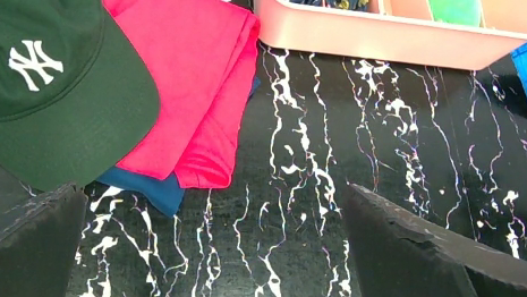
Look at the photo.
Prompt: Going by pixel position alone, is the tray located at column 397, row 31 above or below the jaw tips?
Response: above

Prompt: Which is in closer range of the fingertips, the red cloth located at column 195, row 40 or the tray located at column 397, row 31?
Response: the red cloth

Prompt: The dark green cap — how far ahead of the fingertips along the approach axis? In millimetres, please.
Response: approx. 188 mm

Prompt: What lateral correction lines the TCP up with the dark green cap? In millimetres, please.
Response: left 164 mm

